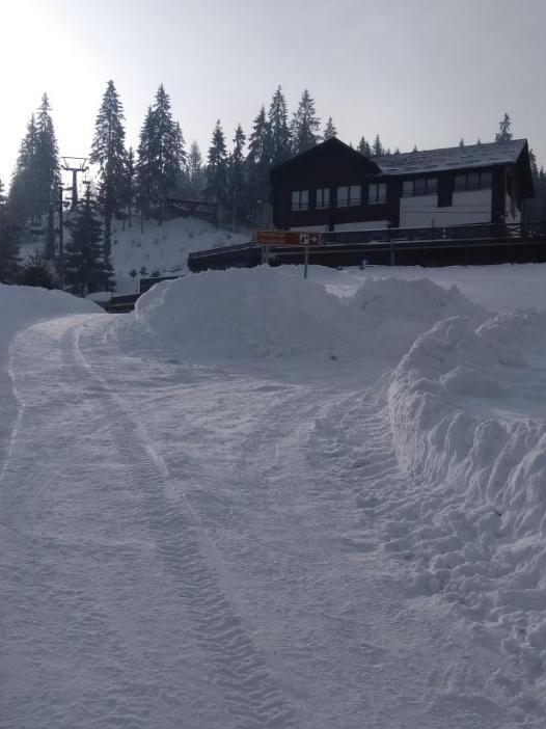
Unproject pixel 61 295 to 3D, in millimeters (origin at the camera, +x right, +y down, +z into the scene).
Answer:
(-10200, -3252, 37831)

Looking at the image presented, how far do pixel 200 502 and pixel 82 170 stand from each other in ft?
162

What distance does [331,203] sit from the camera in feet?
170

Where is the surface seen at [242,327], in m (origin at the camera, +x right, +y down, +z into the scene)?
(-0.73, -0.85, 18.56)

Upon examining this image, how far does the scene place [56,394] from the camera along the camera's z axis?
40.4 feet

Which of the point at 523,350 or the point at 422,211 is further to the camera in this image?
the point at 422,211

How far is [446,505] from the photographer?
23.2 feet

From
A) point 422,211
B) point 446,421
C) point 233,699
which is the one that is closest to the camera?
point 233,699

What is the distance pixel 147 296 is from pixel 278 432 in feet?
44.0

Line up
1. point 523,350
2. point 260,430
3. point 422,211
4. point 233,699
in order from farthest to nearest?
point 422,211, point 523,350, point 260,430, point 233,699

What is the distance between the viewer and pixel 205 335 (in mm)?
18720

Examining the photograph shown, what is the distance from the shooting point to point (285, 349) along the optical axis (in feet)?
57.6

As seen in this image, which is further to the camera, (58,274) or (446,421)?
(58,274)

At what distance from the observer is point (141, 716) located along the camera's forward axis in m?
3.78

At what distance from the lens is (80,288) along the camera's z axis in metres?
62.7

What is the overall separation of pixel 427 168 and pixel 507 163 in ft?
16.6

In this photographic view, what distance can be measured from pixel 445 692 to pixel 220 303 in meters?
15.7

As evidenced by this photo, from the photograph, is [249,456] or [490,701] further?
[249,456]

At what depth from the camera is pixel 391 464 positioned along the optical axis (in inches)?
339

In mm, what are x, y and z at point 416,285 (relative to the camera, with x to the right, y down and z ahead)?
(3558, -1925, 19283)

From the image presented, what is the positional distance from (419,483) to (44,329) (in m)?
17.2

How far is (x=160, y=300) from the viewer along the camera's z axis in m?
21.3

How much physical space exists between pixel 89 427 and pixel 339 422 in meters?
3.40
